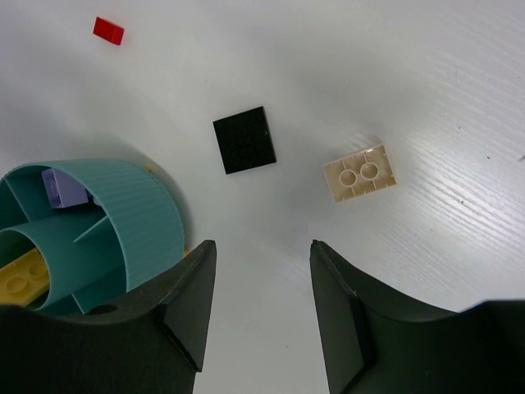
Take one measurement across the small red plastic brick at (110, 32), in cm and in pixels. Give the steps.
True size ≈ 2.8 cm
Opposite edges: (94, 24), (121, 37)
Apparent size = √((121 − 94)² + (37 − 24)²) = 30 px
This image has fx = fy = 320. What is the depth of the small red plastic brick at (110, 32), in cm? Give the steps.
Distance = focal length × true size ÷ apparent size = 320 × 2.8 ÷ 30 = 29.9 cm
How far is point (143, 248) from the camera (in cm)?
23.7
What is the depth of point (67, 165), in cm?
23.4
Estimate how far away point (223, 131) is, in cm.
28.0
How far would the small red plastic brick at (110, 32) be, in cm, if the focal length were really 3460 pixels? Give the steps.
Distance = focal length × true size ÷ apparent size = 3460 × 2.8 ÷ 30 = 322.9 cm
